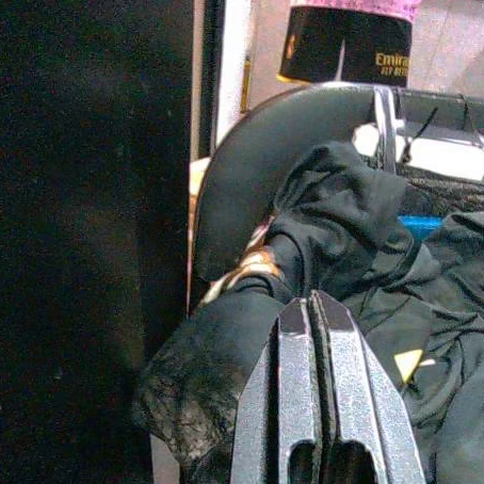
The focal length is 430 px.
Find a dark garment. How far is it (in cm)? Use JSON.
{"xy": [436, 297], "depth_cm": 31.8}
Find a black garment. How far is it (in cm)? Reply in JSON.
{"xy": [376, 42], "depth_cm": 96.4}
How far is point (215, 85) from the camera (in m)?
0.90
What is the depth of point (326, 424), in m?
0.07
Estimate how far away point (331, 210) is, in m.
0.29
